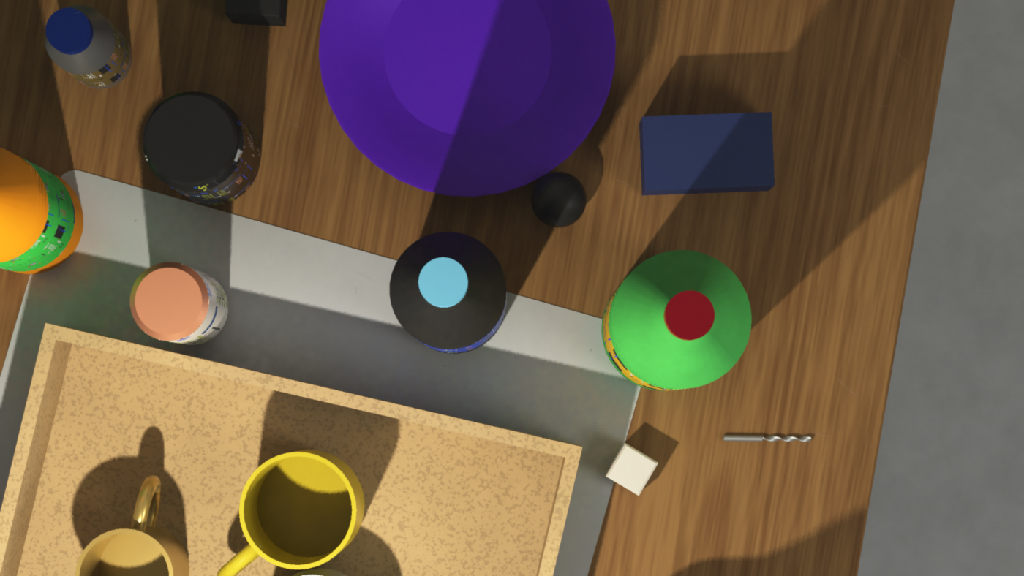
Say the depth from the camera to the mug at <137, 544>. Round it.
In this image, the depth of the mug at <137, 544> is roughly 2.0 meters.
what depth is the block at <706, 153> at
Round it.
From where the picture was taken, the block at <706, 153> is about 2.0 meters away.
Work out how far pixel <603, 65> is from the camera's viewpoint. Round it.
Pixel <603, 65> has a depth from the camera of 2.0 meters.
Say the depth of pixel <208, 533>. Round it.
Measured from the camera, pixel <208, 533> is 2.0 meters away.
